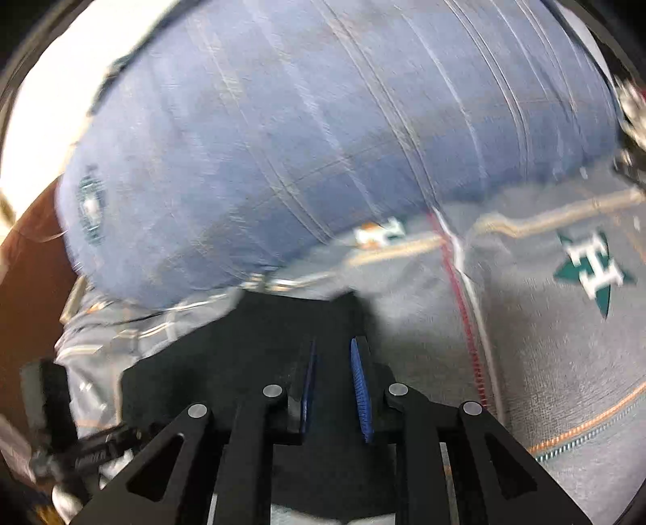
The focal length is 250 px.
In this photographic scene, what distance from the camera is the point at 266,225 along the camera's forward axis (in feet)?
1.04

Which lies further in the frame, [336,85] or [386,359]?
[336,85]

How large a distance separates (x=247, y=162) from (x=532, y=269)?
0.32 meters

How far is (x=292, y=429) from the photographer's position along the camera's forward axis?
2.60 inches

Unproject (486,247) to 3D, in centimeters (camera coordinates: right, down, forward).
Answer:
(14.2, -2.6, 18.9)

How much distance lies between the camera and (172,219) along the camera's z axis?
1.044 feet

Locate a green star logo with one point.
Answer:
(590, 271)

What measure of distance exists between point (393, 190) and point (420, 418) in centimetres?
26.4

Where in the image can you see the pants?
(263, 331)

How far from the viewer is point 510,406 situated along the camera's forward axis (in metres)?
0.12

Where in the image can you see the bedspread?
(545, 364)

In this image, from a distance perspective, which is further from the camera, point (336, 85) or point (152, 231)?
point (152, 231)

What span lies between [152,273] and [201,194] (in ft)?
0.67

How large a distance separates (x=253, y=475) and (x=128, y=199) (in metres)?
0.45

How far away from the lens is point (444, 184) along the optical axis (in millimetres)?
264

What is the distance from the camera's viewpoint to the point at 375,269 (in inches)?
9.14

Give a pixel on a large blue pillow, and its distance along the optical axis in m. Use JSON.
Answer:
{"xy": [283, 141], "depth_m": 0.254}

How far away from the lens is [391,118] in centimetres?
22.6

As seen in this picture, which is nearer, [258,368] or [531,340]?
[531,340]

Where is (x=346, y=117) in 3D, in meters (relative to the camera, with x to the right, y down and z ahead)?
(0.020, -0.174, 0.232)

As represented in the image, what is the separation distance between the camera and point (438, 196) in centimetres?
27.5
